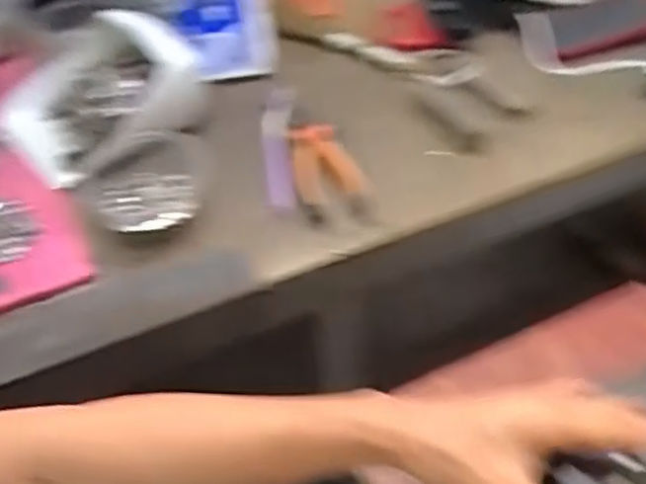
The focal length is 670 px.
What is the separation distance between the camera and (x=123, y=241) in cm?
57.6

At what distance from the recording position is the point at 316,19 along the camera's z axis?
2.724ft

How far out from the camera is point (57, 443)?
372 millimetres

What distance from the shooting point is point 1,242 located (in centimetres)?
56.2

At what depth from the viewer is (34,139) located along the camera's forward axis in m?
0.658

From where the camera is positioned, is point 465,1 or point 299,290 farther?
point 465,1

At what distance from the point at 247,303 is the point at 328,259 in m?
0.077

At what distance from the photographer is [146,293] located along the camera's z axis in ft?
1.755

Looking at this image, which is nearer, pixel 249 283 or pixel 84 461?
pixel 84 461

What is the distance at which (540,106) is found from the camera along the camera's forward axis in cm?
69.1

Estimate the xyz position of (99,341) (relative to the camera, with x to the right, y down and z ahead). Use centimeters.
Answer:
(-16.9, 7.5, 50.8)

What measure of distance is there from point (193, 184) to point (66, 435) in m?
0.281

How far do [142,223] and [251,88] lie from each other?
0.231 m

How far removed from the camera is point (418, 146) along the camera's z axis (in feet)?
2.115

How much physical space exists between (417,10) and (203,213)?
0.412 meters

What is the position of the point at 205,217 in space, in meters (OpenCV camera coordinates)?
(-0.102, -0.021, 0.586)

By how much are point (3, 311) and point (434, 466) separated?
0.358 meters

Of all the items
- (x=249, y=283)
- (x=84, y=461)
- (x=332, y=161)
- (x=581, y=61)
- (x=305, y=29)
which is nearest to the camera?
(x=84, y=461)

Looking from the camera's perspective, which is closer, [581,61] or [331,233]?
[331,233]

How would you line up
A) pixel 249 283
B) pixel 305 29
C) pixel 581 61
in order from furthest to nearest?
pixel 305 29 > pixel 581 61 > pixel 249 283

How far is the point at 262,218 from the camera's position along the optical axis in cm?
58.7

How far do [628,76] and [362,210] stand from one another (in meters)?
0.332

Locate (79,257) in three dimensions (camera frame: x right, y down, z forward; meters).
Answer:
(-0.201, 0.013, 0.556)
